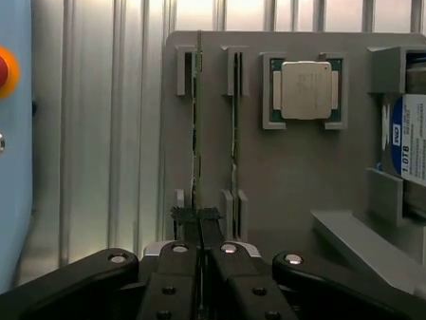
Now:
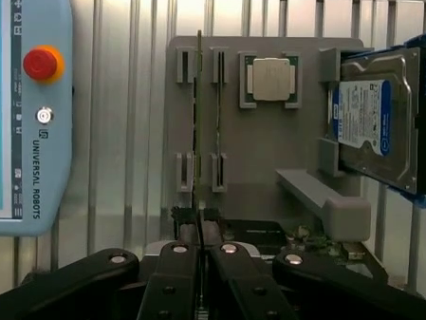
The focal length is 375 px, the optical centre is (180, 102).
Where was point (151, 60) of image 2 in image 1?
[142, 63]
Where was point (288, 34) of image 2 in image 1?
[327, 29]
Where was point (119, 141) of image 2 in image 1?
[99, 173]
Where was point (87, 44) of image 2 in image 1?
[56, 42]
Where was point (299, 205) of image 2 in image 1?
[342, 259]
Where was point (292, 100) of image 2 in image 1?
[335, 118]
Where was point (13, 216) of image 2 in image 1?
out of view
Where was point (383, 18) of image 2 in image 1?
out of view
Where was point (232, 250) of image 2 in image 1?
on the gripper
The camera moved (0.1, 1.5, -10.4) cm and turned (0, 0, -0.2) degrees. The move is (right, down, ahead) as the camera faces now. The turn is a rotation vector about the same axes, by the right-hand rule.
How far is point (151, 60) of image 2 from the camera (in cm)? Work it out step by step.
Same point in image 1: (142, 63)
Lens distortion: small
Corrected for the turn = (142, 63) rotated by (0, 0, 0.2) degrees = (142, 63)
Shift in x = 142 - 151 = -9 px, too small to triangulate
Estimated depth ≈ 40.2 cm
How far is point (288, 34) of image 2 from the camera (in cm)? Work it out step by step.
Same point in image 1: (327, 29)
Lens distortion: small
Corrected for the turn = (327, 29) rotated by (0, 0, 0.2) degrees = (327, 30)
Shift in x = 327 - 288 = 39 px
Pixels from centre = 327 - 180 = 147 px
Depth = (focal length × move right - pixels from centre × move ahead) / shift = (375 × 0.1 - 147 × (-10.4)) / 39 = (37.5 - (-1528.8)) / 39 = 1566.3 / 39 = 40.2 cm
